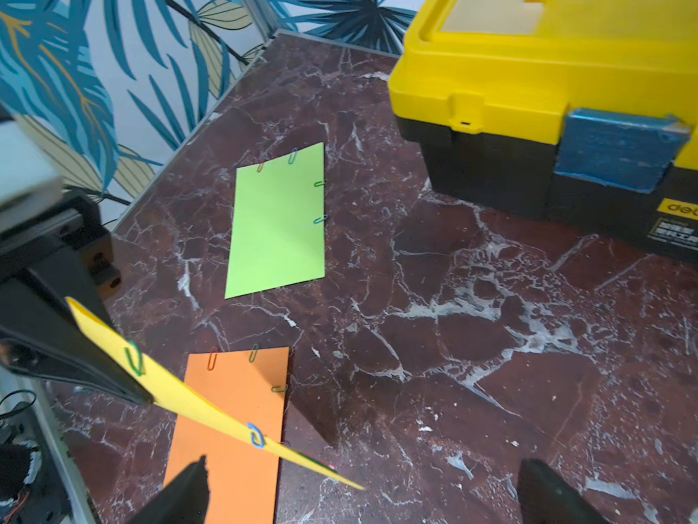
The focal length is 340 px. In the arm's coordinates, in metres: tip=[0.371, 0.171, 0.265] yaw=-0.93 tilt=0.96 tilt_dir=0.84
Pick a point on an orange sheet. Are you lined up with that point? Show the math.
Orange sheet: pixel (235, 385)
Going straight down, the gripper lands at: (439, 472)
Gap right in the picture ≈ -0.232 m
Gap up in the picture ≈ 0.084 m
Picture right, in the arm's axes = (cos(yaw), sin(yaw)) = (cos(-0.93), sin(-0.93)) = (0.598, -0.802)
Picture up, in the arm's axes = (-sin(yaw), cos(yaw)) = (0.802, 0.598)
Move = gap right · picture right + gap up · picture up = -0.232 · (0.598, -0.802) + 0.084 · (0.802, 0.598) = (-0.071, 0.236) m
Target = tip + move = (0.371, 0.171) + (-0.071, 0.236) = (0.300, 0.407) m
Distance to move = √((-0.071)² + 0.236²) = 0.246 m
Lined up (within 0.02 m)? 0.246 ≥ 0.02, so no
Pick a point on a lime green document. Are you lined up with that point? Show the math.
Lime green document: pixel (280, 231)
Going straight down, the gripper lands at: (439, 472)
Gap right in the picture ≈ -0.193 m
Gap up in the picture ≈ 0.276 m
Picture right, in the arm's axes = (cos(yaw), sin(yaw)) = (cos(-0.93), sin(-0.93)) = (0.598, -0.802)
Picture up, in the arm's axes = (-sin(yaw), cos(yaw)) = (0.802, 0.598)
Move = gap right · picture right + gap up · picture up = -0.193 · (0.598, -0.802) + 0.276 · (0.802, 0.598) = (0.106, 0.320) m
Target = tip + move = (0.371, 0.171) + (0.106, 0.320) = (0.477, 0.491) m
Distance to move = √(0.106² + 0.320²) = 0.337 m
Lined up (within 0.02 m)? 0.337 ≥ 0.02, so no
